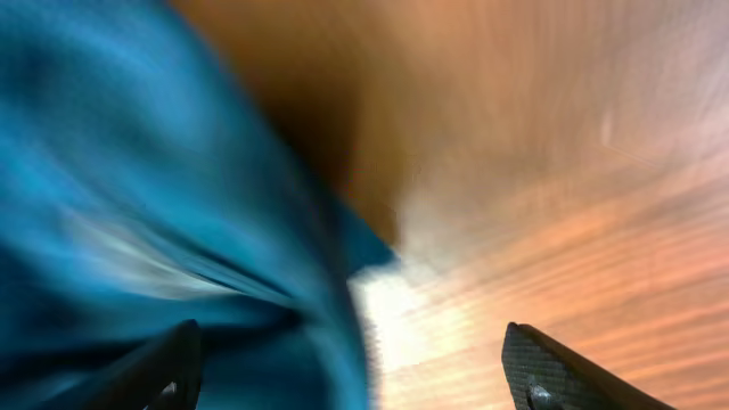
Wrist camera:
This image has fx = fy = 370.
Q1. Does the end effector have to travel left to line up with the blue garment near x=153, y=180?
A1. Yes

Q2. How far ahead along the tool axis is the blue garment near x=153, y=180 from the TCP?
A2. 2.7 in

